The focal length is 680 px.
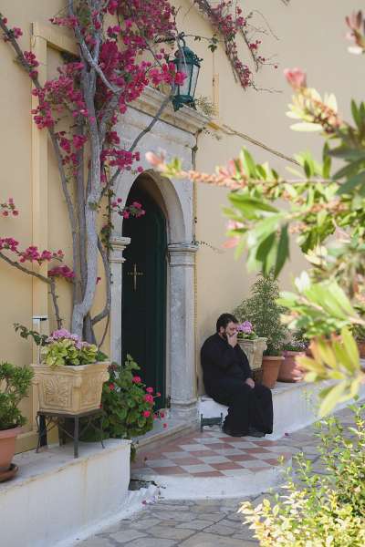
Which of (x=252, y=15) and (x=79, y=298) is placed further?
(x=252, y=15)

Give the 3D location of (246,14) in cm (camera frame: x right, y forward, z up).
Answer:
(79, 837, 318)

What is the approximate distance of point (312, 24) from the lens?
10.5 m

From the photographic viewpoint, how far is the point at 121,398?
4930mm

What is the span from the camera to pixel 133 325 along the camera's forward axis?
7262 millimetres

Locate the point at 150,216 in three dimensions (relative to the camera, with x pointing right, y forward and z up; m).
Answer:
(-0.34, 7.15, 0.60)

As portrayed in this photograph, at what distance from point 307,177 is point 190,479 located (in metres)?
4.03

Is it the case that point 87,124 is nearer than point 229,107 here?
Yes

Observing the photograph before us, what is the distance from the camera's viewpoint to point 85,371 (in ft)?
14.5

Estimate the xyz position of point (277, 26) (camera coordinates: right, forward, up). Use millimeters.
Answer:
(1303, 9328, 3374)

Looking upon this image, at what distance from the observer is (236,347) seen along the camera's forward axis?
280 inches

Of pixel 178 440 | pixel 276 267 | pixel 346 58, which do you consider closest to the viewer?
pixel 276 267

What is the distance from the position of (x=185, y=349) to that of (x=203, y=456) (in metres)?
1.38

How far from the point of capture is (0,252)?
454 centimetres

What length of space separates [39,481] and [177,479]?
1.42m

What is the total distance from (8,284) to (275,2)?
6.46 meters

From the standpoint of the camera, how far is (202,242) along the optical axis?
7.31 m

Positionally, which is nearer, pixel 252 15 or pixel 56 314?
pixel 56 314

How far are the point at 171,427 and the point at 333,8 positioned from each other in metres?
8.05

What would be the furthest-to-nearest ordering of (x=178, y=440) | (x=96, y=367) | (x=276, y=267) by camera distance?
(x=178, y=440)
(x=96, y=367)
(x=276, y=267)

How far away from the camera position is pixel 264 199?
1.37m

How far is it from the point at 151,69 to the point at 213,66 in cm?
153

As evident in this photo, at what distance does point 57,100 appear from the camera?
16.4 feet
